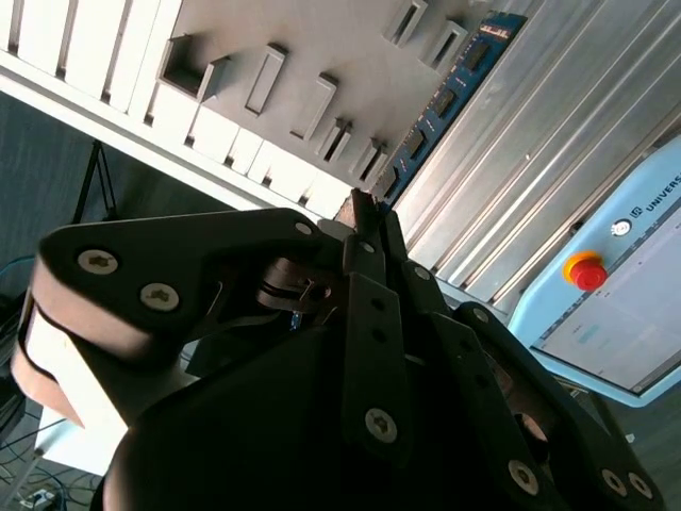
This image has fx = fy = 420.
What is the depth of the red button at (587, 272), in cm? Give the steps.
Actual span ≈ 2.8 cm
Endpoints: (582, 261), (595, 289)
Span in the image = √((595 - 582)² + (289 - 261)²) = 31 px
Depth = focal length × actual span / span in the image = 420 × 2.8 / 31 = 37.9 cm
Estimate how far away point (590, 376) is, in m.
0.48
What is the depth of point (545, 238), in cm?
42.6
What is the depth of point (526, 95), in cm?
35.7
